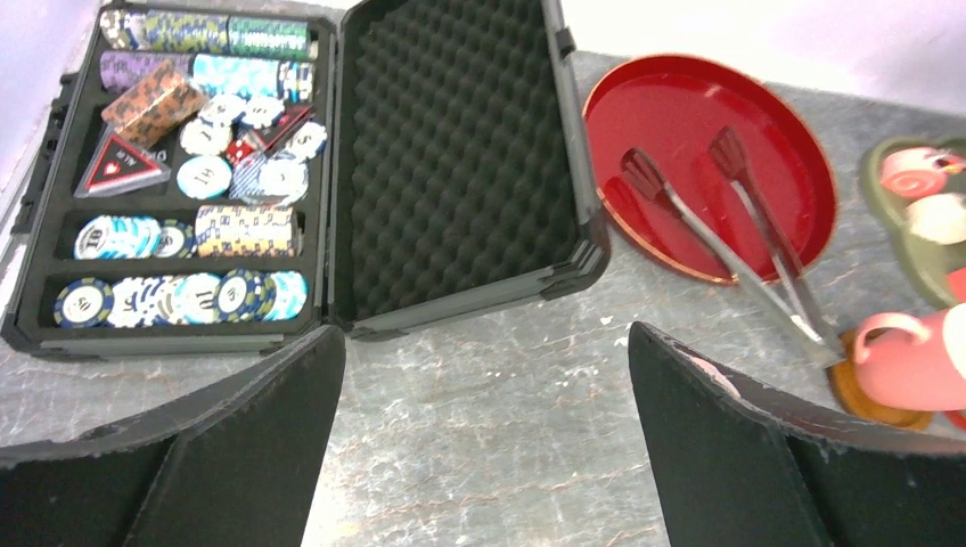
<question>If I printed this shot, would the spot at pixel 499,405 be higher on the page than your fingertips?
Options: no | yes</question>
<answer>no</answer>
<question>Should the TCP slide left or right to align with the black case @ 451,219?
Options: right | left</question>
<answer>left</answer>
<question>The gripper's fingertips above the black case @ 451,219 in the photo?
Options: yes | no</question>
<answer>no</answer>
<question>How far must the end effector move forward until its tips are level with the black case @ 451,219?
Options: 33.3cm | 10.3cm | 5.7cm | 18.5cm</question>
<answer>18.5cm</answer>
